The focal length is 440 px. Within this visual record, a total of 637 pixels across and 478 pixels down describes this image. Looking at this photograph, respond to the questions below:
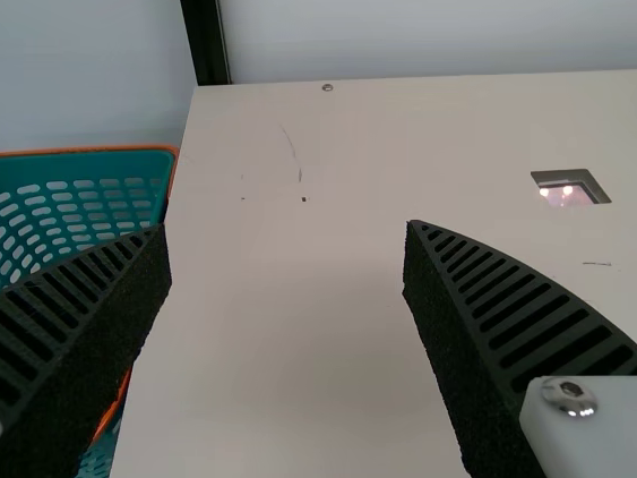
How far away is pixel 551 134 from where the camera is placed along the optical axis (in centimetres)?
48.6

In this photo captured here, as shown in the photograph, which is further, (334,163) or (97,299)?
(334,163)

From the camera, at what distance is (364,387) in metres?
0.299

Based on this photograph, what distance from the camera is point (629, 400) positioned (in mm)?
67

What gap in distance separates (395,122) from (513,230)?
0.185 metres

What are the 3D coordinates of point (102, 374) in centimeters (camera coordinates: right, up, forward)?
(-4.8, -3.0, 9.7)

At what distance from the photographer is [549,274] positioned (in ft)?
1.191

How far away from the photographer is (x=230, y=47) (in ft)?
1.850

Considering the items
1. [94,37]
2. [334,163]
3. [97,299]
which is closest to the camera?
[97,299]

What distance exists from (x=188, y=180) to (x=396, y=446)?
304 mm

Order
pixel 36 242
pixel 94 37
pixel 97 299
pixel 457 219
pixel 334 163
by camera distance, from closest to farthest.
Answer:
pixel 97 299 → pixel 457 219 → pixel 334 163 → pixel 94 37 → pixel 36 242

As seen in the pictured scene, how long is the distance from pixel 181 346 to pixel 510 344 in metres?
0.276

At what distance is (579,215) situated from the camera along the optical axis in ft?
1.326

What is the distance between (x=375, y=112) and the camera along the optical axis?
513 millimetres

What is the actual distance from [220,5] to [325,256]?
0.348 meters

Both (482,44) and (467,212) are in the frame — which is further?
(482,44)

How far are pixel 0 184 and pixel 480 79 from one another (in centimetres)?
62.3

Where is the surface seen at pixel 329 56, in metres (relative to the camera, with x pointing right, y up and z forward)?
(0.015, 0.245, 0.585)

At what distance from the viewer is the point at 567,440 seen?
6.3 centimetres

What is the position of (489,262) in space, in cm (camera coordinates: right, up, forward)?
(4.1, -0.6, 10.6)

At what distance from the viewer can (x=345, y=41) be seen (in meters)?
0.571

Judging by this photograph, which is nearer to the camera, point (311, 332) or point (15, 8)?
point (311, 332)

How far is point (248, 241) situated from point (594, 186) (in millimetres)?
339
